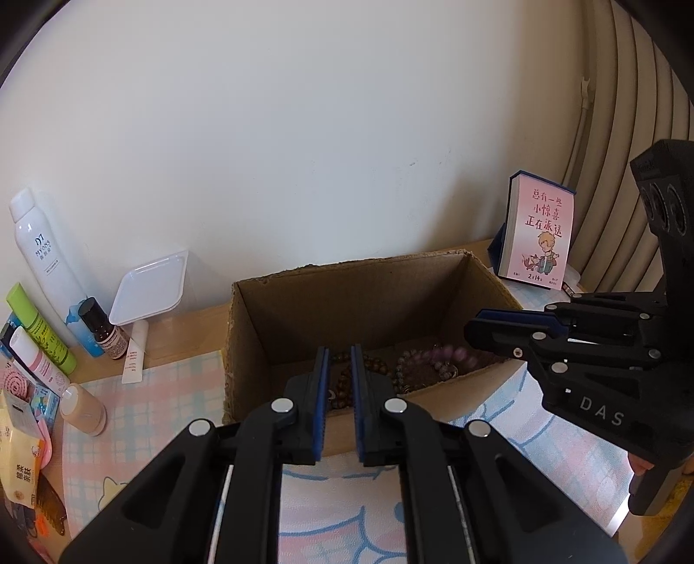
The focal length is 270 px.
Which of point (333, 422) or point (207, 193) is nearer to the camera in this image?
point (333, 422)

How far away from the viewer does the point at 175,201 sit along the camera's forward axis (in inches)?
9.14

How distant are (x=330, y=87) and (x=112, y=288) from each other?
1.159 feet

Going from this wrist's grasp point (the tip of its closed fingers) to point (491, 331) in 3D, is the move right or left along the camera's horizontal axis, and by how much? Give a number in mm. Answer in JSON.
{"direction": "right", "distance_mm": 80}

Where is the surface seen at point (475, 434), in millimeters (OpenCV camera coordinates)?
(38, 41, 61)

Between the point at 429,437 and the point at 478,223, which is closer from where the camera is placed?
the point at 429,437

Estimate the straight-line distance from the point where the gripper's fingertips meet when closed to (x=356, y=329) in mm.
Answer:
94

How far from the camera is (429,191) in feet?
1.134

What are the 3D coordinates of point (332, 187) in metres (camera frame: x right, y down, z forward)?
(-0.012, -0.121, 0.295)

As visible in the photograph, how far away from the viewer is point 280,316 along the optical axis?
7.55 inches

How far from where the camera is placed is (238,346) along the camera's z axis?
0.142 m

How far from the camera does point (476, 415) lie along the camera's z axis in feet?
0.677

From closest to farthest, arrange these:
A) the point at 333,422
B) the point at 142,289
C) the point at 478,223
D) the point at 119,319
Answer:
the point at 333,422, the point at 119,319, the point at 142,289, the point at 478,223

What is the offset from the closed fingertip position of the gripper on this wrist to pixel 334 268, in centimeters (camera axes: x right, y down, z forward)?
(-0.5, -4.9, 4.3)

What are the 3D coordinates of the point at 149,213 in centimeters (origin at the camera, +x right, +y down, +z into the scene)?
(-21.0, -8.5, 22.5)

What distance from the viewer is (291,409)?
0.076m

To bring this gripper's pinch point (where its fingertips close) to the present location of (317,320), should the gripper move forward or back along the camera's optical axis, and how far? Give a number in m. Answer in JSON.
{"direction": "forward", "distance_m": 0.074}

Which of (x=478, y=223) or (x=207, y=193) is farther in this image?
(x=478, y=223)

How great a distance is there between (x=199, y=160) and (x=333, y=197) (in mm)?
160

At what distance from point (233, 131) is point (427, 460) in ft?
0.939

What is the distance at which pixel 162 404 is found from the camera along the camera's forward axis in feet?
0.675

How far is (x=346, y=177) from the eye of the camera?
29.2 centimetres

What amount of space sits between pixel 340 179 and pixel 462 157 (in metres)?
0.190

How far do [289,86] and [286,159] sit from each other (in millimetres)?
81

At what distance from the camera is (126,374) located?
0.219 meters

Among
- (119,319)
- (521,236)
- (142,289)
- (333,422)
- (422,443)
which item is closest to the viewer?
(422,443)
